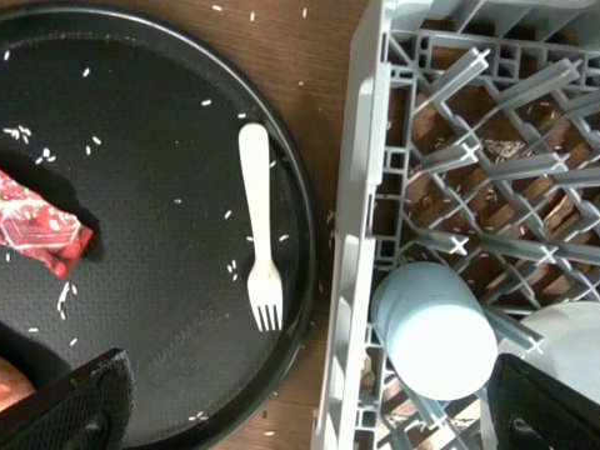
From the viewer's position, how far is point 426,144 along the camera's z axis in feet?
1.04

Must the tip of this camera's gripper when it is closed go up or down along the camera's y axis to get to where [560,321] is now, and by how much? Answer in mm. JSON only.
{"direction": "down", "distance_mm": 26}

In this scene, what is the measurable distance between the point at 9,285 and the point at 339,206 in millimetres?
268

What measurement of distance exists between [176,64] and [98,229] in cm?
14.2

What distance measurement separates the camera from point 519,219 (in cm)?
30.0

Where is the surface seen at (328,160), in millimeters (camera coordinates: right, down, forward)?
(22, -51, 320)

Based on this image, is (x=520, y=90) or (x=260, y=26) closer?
(x=520, y=90)

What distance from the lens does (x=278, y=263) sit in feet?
1.04

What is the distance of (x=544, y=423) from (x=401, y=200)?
240 mm

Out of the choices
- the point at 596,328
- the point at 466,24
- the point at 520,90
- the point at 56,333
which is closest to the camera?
the point at 596,328

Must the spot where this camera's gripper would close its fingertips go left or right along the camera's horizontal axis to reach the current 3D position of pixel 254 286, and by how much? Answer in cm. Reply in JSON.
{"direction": "left", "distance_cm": 3.6}

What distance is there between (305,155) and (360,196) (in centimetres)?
10.3

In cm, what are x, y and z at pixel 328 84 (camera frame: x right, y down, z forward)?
(2.2, -11.0, 31.7)

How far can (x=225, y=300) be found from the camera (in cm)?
32.2

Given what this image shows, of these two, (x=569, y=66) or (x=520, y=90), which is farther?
(x=520, y=90)

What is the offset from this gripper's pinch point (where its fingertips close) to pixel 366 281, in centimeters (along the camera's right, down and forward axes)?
(3.6, -0.3, 13.1)

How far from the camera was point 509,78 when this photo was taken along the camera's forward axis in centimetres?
30.0

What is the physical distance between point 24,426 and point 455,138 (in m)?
0.31

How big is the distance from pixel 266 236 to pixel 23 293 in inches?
7.89

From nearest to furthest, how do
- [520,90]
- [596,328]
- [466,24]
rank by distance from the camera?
[596,328], [520,90], [466,24]

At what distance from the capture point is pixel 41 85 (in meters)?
0.31

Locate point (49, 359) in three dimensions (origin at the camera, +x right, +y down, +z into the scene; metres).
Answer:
(-0.201, 0.108, 0.325)

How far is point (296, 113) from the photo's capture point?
31.8 cm

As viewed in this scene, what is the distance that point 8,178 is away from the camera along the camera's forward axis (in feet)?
1.01

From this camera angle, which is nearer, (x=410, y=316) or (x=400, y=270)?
(x=410, y=316)

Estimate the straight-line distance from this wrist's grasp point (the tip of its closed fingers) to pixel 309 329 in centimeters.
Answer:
23.7

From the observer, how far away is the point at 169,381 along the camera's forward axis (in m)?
0.33
